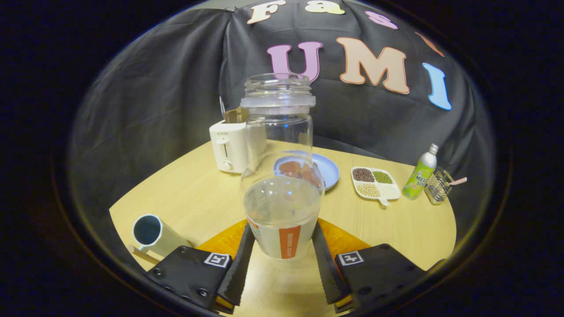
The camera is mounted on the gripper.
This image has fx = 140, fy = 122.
Could you estimate how far the spot at pixel column 173, row 157 is from the camera (millimetres)?
Answer: 599 mm
How far apart are the spot at pixel column 265, row 146 and the spot at pixel column 171, row 126 in real space, point to point (millimetres)?
Answer: 764 mm
Which is farther away in this picture, the spot at pixel column 323, row 171 or the spot at pixel column 263, row 123?
Answer: The spot at pixel column 323, row 171
Which object lies further away from the lens, the spot at pixel column 171, row 126 or the spot at pixel column 265, row 146?
Answer: The spot at pixel column 171, row 126
